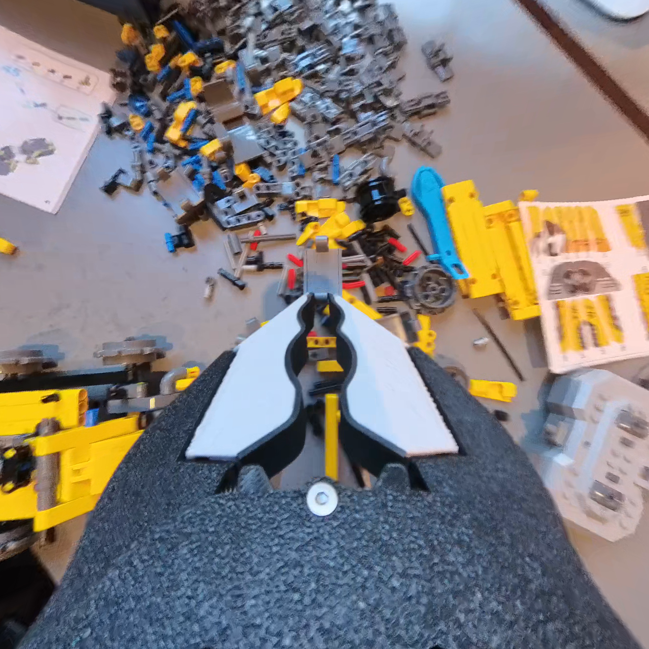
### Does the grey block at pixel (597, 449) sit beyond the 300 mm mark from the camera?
no

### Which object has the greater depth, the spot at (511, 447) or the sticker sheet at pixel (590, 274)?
the sticker sheet at pixel (590, 274)

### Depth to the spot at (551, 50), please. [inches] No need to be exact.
9 in

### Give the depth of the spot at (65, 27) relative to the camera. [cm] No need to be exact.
23 cm

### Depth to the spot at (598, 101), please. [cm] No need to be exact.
24 cm

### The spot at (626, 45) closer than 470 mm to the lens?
yes

